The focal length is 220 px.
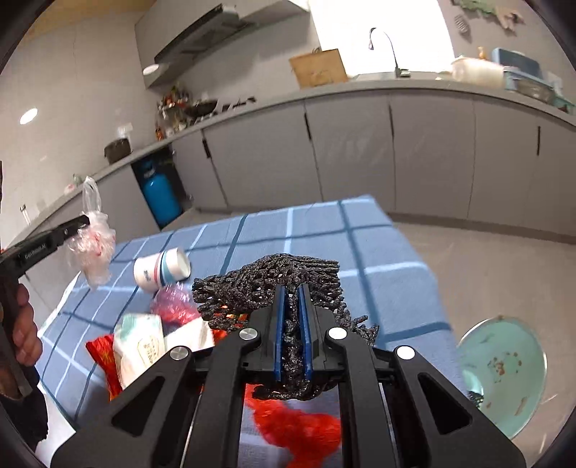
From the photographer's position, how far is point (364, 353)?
0.216ft

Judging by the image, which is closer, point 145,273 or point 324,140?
point 145,273

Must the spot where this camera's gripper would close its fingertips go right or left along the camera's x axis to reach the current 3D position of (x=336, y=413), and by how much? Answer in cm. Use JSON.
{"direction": "right", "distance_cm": 4.1}

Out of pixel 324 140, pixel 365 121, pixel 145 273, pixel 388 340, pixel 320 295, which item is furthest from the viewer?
pixel 324 140

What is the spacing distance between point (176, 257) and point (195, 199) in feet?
5.76

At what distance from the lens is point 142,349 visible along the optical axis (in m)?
0.17

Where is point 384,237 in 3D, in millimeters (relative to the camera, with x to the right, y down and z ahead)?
(153, 2, 332)

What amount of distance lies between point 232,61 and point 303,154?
129.0cm

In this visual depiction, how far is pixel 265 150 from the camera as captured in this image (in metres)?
1.27

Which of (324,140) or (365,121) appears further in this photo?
(324,140)

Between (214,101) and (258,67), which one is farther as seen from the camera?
(214,101)

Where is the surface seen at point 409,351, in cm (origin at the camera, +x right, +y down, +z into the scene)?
(4.3, 4.1, 6.4)

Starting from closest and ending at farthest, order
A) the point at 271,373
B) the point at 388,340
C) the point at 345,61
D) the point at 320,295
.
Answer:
the point at 271,373, the point at 320,295, the point at 388,340, the point at 345,61

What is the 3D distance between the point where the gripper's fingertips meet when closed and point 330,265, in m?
0.05

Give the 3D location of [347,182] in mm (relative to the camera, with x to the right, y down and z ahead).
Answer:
(320, -294, 1159)

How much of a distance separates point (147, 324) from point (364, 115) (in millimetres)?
1097

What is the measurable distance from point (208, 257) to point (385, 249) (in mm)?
307

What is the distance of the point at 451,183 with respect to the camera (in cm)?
85.8

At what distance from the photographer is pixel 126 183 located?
133.3 centimetres

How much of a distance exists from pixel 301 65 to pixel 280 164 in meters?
0.73

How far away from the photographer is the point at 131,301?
1.112ft

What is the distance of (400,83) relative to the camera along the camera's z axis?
70.9 centimetres

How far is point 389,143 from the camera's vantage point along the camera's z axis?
0.92 m

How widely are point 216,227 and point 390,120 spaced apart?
2.927 ft

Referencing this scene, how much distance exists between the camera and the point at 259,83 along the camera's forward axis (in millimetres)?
1541

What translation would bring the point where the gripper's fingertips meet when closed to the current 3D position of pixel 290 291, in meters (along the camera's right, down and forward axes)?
(0.000, -0.005, -0.002)

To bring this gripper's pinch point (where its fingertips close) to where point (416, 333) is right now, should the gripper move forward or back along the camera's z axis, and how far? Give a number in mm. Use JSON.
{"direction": "forward", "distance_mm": 59}
